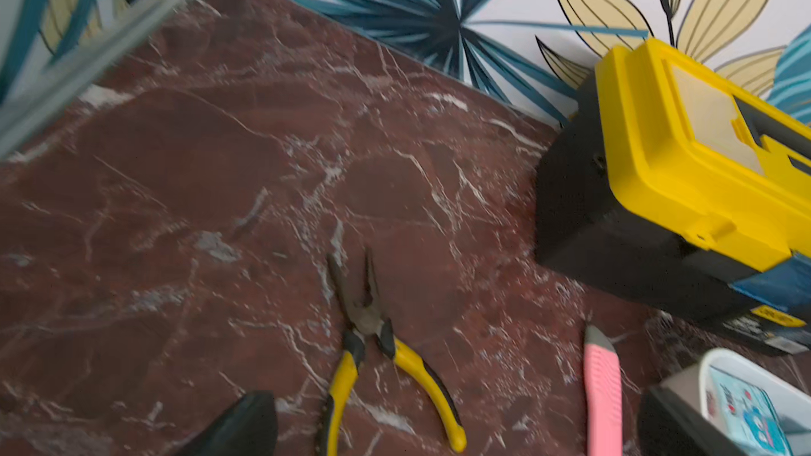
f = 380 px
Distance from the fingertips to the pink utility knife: 295 mm.
